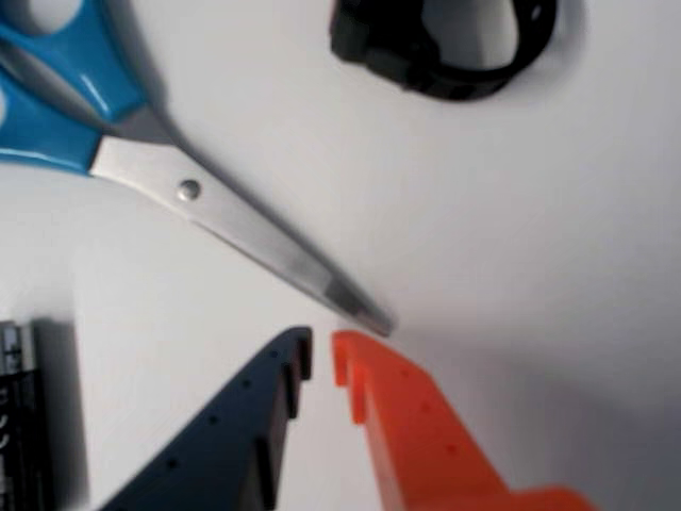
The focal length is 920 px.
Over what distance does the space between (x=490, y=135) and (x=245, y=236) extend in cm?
4.5

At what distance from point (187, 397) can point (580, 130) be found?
0.267 ft

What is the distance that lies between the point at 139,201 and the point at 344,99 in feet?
0.13

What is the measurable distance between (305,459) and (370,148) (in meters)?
0.06

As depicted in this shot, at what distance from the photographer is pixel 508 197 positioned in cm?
15.9

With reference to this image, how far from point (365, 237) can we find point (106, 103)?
0.158ft

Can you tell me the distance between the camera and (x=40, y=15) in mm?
155

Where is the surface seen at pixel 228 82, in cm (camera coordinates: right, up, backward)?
(-1.9, 2.8, -15.7)

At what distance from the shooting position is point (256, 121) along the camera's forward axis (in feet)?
0.52

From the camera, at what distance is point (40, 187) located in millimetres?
157

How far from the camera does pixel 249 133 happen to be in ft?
0.52

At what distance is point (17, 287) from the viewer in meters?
0.16

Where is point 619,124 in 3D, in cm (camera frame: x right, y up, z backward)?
(4.8, 2.1, -16.0)

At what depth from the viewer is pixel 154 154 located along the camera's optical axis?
0.501 ft

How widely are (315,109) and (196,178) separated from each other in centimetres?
2.4

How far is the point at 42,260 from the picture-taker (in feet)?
0.51

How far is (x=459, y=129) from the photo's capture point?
15.9 cm

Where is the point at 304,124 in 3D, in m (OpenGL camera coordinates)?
(-0.006, 0.021, -0.158)
